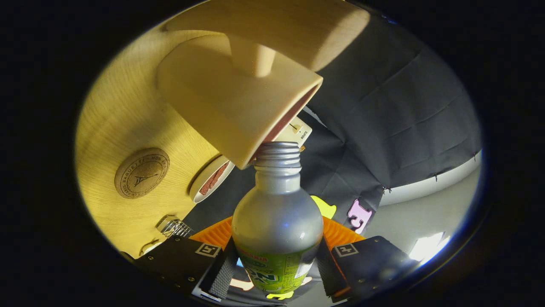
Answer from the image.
the silver bottle at column 276, row 213–the cream cup at column 232, row 96 distance	7.1 cm
point column 322, row 223 camera range	8.6 cm
point column 241, row 229 camera range	7.7 cm
